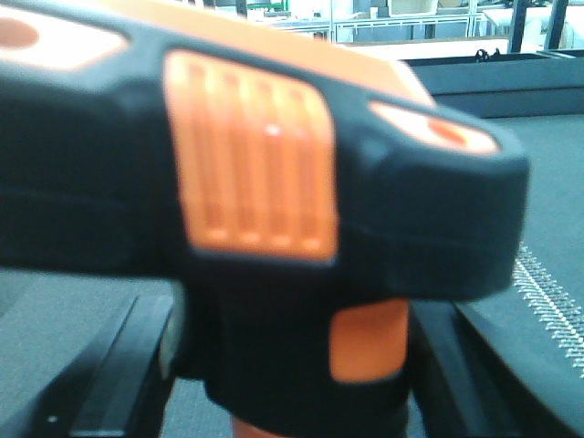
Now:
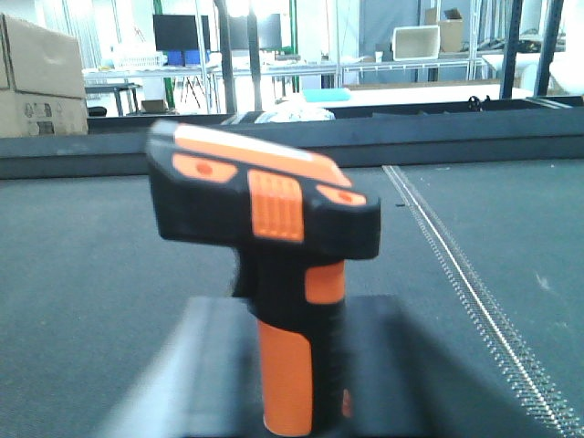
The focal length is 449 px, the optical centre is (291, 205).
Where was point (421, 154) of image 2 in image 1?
hidden
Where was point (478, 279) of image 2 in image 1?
[541, 267]
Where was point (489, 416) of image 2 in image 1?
on the gripper
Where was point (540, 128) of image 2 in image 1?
[579, 75]
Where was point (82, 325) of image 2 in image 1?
out of view
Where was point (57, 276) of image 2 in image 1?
out of view
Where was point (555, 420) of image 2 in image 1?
out of view
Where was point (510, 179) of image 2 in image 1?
[548, 136]
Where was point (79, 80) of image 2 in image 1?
hidden
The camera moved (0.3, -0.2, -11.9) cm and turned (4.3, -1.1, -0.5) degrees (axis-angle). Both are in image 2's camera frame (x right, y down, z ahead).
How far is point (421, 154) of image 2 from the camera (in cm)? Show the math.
Same point in image 1: hidden, so can't triangulate
Depth ~ 80.9 cm
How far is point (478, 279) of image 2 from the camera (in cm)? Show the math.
Same point in image 1: (541, 267)
Lens distortion: small
Without the rotation = (541, 267) rotated by (-4.3, 1.1, 0.5) degrees = (555, 305)
Disparity in x = 555 - 478 = 77 px
Pixels from centre = 555 - 291 = 264 px
Depth = (focal length * move right - pixels from centre * move ahead) / disparity = (449 * 0.3 - 264 * (-11.9)) / 77 = (134.7 - (-3141.6)) / 77 = 3276.3 / 77 = 42.5 cm
